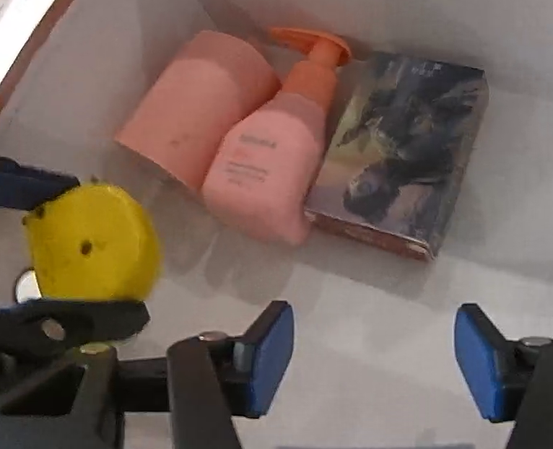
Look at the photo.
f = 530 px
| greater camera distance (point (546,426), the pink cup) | pink cup |
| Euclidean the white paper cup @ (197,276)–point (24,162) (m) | Not in the image. |
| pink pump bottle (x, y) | (273,152) |
